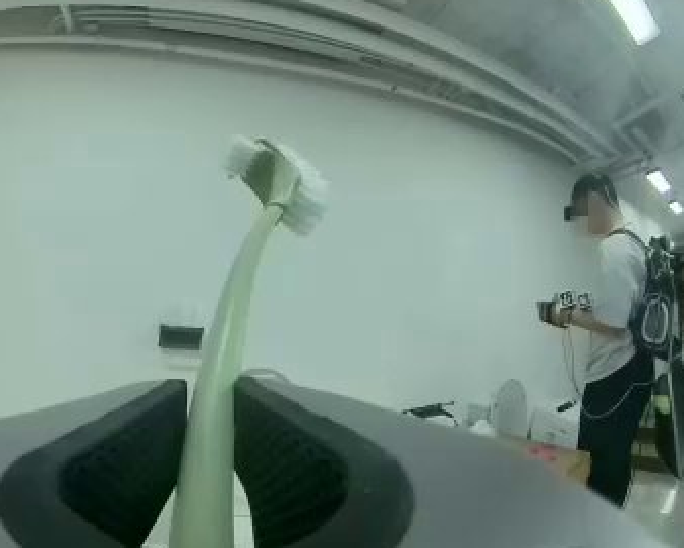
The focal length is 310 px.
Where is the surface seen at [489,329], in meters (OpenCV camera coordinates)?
(0.950, 0.356, 2.071)

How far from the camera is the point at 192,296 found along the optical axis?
1.161m

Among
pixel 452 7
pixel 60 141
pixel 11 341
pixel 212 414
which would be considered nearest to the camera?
pixel 212 414

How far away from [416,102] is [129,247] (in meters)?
2.023

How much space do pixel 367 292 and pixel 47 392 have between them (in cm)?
151.7

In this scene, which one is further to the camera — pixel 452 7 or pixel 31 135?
pixel 452 7

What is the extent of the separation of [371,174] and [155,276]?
126.0 cm

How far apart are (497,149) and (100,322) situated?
2.895 m

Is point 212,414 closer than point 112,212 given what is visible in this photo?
Yes

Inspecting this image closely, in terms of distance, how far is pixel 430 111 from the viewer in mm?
2085

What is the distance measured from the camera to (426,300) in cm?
181.1

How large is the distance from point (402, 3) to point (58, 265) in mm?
2060

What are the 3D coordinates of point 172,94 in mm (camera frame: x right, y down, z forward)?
(-780, -892, 1180)

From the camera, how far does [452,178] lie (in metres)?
2.081

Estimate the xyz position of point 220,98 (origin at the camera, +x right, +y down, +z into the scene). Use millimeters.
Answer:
(-561, -894, 1313)

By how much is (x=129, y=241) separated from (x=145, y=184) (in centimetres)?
27.3

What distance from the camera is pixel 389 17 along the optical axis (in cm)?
128.7

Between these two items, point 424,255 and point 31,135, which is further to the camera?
point 424,255

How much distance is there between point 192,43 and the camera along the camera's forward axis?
3.922ft

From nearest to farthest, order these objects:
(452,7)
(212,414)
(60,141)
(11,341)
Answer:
(212,414) → (11,341) → (60,141) → (452,7)

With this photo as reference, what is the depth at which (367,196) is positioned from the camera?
1.689m

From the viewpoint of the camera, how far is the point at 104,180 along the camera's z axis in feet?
3.262

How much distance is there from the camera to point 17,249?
77.5 centimetres
